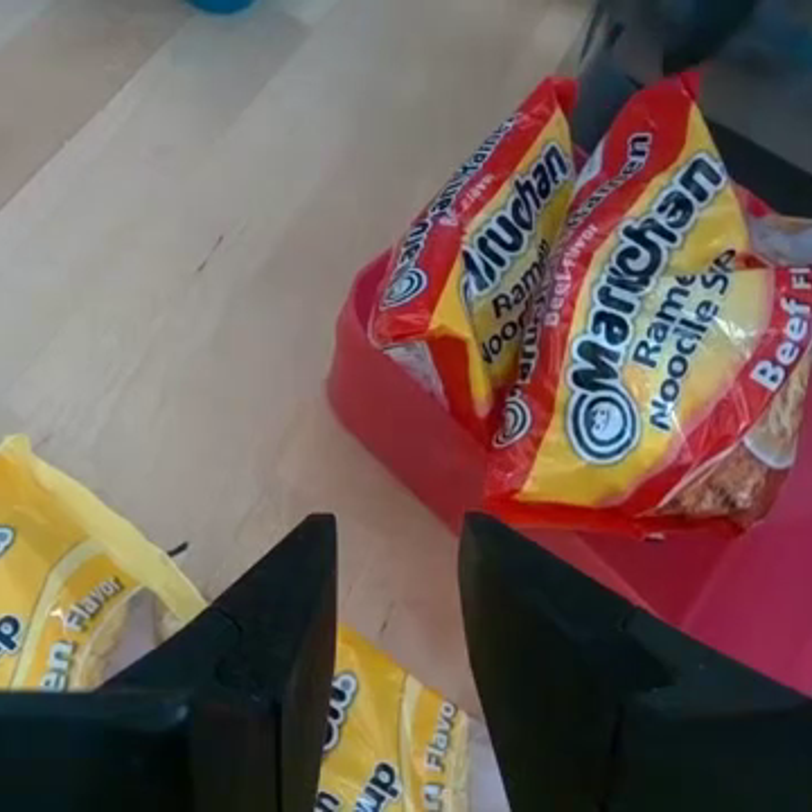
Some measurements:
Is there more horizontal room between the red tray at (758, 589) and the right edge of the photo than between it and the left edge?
No.
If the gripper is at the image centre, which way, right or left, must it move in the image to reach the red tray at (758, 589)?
Right.
